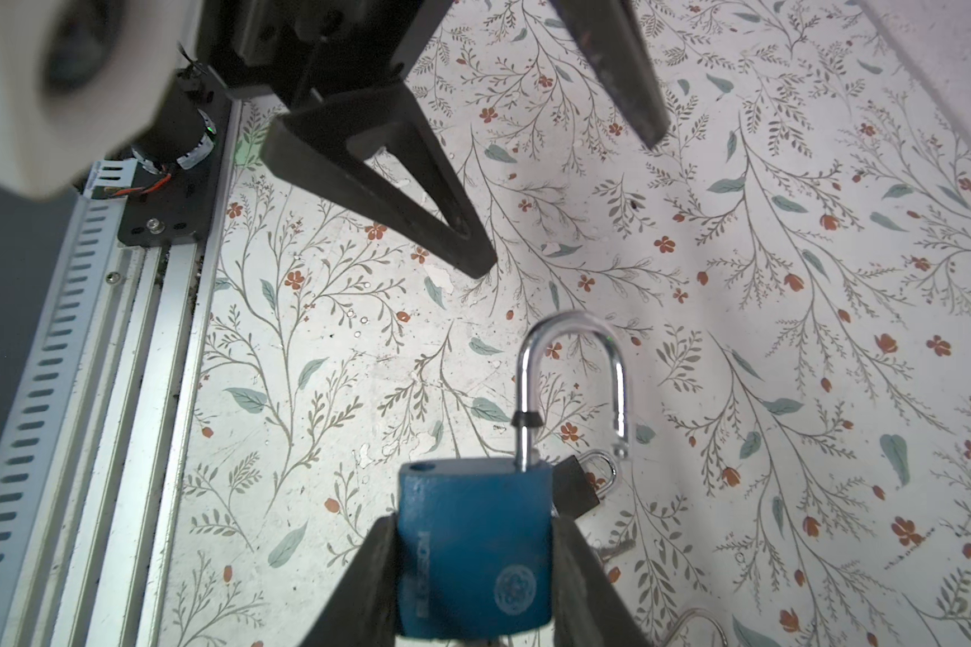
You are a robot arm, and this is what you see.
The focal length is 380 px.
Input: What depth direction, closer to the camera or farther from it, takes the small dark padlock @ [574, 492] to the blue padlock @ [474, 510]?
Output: closer
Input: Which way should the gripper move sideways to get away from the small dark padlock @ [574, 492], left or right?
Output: left
